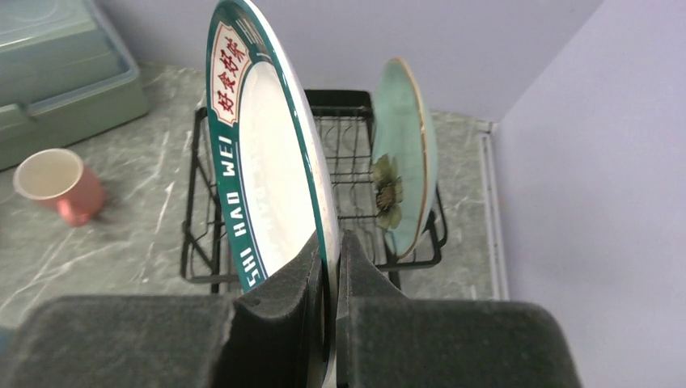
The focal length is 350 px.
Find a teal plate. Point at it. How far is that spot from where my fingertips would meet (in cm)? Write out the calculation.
Where the fingertips would meet: at (335, 236), depth ≈ 14.9 cm
Teal plate: at (404, 145), depth ≈ 35.1 cm
Forward = object depth - fingertip depth = 35.1 - 14.9 = 20.2 cm
Right of the fingertips ≈ 6.0 cm
Down from the fingertips ≈ -6.5 cm
Distance = √(forward² + right² + down²) = √(20.2² + 6.0² + (-6.5)²) = 22.1 cm
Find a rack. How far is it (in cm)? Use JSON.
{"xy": [341, 107], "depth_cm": 69.8}
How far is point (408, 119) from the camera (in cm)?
32.3
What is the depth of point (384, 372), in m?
0.029
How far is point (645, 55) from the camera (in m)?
0.457
